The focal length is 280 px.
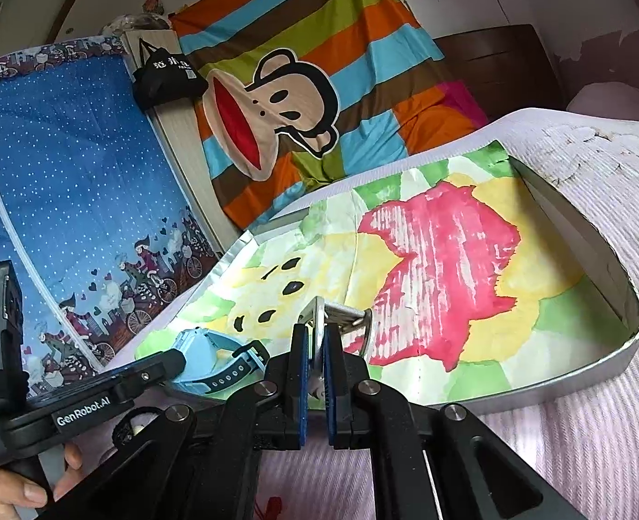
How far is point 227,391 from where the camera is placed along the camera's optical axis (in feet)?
0.58

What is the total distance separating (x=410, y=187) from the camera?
289 millimetres

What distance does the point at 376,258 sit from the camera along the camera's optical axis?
25.6cm

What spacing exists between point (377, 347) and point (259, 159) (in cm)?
122.4

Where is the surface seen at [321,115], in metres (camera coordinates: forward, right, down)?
(1.259, 0.014, -0.707)

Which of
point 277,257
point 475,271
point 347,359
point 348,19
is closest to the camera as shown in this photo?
point 347,359

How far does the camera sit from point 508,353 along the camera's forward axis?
12.3cm

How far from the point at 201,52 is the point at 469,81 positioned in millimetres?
1458

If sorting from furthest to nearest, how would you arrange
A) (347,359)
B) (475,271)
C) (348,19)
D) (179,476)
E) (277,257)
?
(348,19), (277,257), (475,271), (347,359), (179,476)

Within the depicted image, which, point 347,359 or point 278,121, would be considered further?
point 278,121

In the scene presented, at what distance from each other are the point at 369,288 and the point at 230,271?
189 millimetres

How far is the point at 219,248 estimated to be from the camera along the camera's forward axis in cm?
135.6

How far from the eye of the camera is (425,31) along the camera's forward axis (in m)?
1.01

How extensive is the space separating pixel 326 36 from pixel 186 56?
2.593 feet

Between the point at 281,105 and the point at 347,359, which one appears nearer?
the point at 347,359

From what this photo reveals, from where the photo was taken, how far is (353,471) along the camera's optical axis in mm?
106

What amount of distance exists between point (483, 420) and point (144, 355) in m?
0.26

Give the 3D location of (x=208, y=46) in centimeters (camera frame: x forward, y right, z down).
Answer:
(120.0, -62.8, -123.3)

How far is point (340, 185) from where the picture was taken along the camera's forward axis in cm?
42.2

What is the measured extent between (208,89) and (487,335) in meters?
1.59

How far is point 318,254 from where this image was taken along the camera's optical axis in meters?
0.31

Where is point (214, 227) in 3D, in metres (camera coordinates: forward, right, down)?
(1.343, -0.521, -0.161)

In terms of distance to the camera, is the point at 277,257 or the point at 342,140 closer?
the point at 277,257
